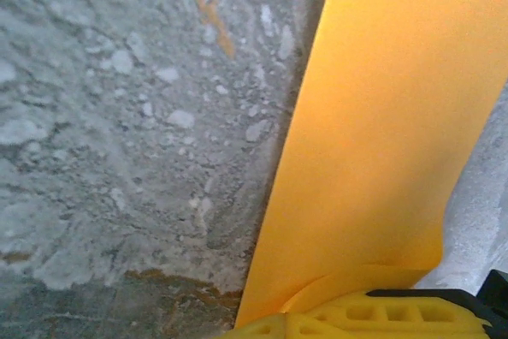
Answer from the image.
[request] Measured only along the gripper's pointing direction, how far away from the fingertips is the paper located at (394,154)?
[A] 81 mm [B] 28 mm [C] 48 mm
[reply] [B] 28 mm
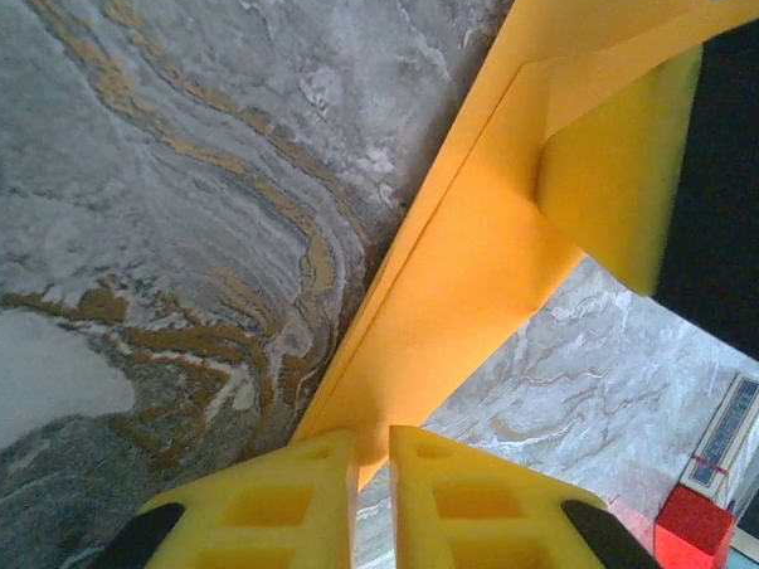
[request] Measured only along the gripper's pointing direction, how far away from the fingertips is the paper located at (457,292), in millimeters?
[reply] 18 mm
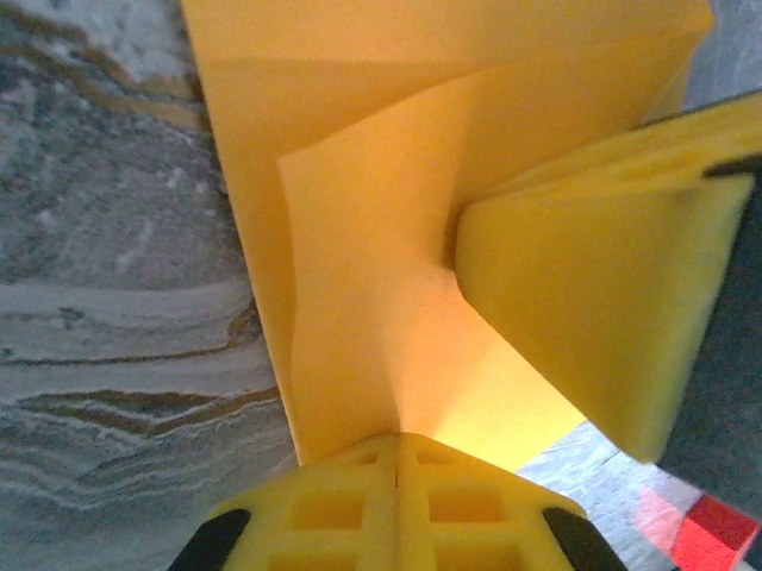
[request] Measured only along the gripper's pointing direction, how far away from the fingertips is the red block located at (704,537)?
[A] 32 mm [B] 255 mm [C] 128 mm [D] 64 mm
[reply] [C] 128 mm
